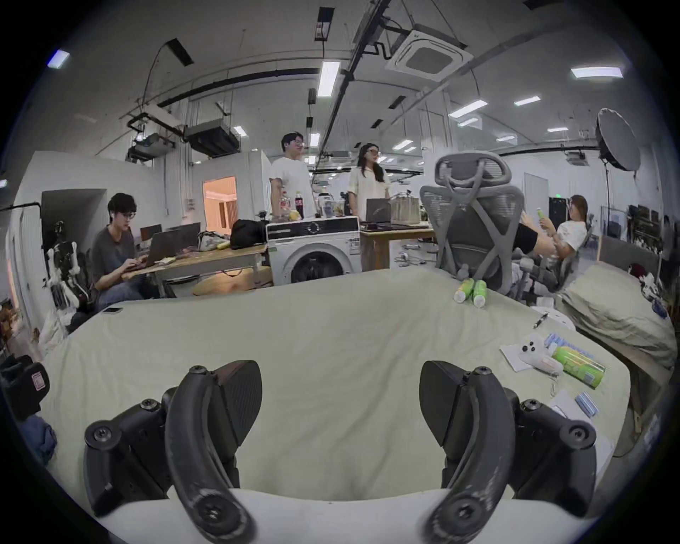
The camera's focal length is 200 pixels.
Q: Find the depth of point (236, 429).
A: 0.07 metres
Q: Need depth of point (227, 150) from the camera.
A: 4.55 metres
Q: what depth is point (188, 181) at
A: 4.51 metres
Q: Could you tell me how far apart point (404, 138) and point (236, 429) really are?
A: 8.37 metres
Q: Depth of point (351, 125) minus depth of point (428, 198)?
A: 6.06 metres
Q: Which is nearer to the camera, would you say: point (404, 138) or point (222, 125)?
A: point (222, 125)
